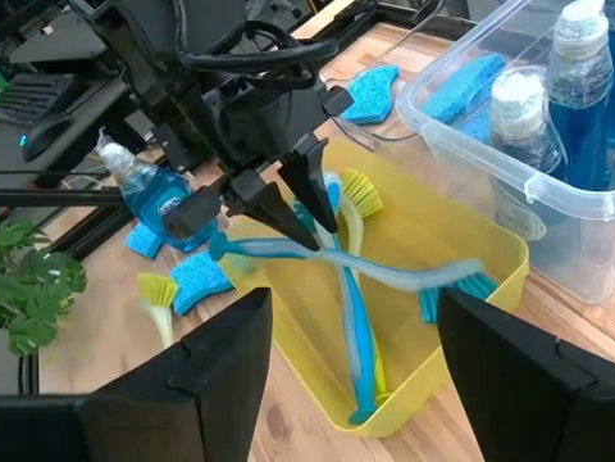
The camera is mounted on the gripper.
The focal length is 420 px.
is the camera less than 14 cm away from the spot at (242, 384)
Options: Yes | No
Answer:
Yes
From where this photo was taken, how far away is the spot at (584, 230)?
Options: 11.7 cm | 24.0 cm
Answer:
24.0 cm
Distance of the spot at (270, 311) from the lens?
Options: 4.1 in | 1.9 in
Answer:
4.1 in
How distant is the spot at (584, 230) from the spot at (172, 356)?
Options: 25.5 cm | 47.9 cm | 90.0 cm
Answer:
25.5 cm
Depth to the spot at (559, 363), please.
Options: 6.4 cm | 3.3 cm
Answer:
6.4 cm
